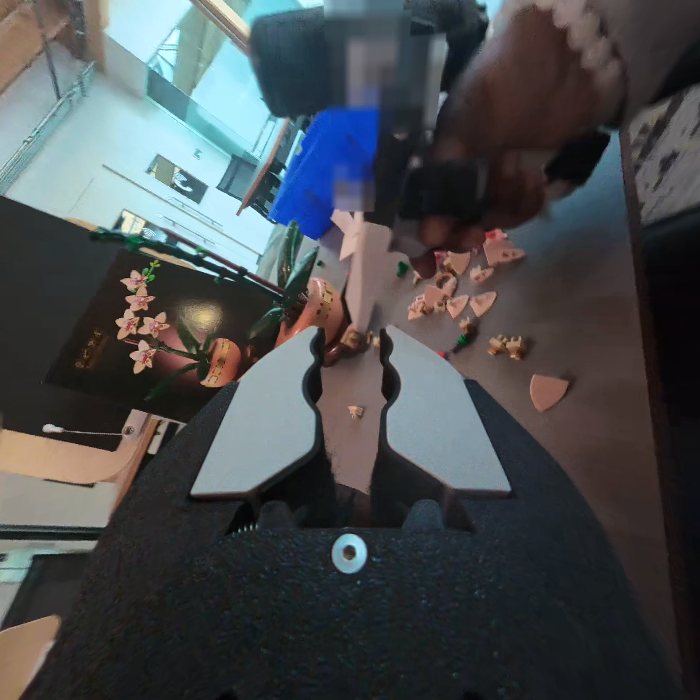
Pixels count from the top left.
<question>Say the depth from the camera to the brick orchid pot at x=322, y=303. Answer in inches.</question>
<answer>11.2 in.</answer>
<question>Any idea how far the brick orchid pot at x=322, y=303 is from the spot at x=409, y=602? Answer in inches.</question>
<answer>10.1 in.</answer>
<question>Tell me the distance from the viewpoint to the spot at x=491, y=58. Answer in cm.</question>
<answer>12.8 cm.</answer>
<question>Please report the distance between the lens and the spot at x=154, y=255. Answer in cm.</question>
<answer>42.6 cm.</answer>
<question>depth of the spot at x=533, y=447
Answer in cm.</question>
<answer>7.2 cm.</answer>
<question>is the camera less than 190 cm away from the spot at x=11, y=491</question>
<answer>No.</answer>
